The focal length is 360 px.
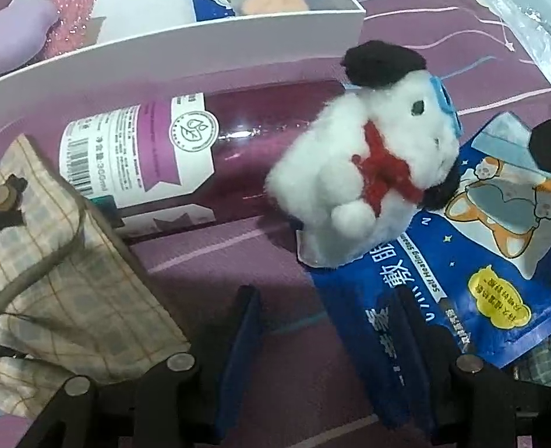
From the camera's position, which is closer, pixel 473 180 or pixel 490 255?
pixel 490 255

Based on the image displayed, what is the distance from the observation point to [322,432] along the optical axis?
0.092 m

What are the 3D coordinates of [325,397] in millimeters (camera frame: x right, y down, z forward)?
(14, 53, 99)

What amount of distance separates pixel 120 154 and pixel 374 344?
109mm

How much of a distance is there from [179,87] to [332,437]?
185mm

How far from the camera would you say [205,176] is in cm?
12.7

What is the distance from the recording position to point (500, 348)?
92 millimetres

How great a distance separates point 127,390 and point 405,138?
105 mm

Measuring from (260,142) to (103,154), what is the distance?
0.059 m

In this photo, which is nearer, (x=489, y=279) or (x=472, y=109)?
(x=489, y=279)

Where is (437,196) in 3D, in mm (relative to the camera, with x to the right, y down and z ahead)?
(62, -10, 127)

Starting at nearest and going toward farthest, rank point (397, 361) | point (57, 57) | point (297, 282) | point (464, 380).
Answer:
1. point (464, 380)
2. point (397, 361)
3. point (297, 282)
4. point (57, 57)

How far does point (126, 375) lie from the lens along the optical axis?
87mm

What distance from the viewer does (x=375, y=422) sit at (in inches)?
3.67

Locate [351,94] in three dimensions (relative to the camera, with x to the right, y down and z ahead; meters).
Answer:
(0.023, -0.041, 0.107)

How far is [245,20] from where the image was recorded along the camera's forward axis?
0.178 m

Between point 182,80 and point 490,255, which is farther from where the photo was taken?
point 182,80

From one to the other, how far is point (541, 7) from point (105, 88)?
965mm

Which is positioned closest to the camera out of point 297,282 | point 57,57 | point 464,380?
point 464,380

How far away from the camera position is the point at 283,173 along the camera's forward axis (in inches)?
4.09

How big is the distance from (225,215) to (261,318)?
45mm

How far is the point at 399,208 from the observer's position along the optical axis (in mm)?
106

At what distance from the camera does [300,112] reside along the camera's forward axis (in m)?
0.130
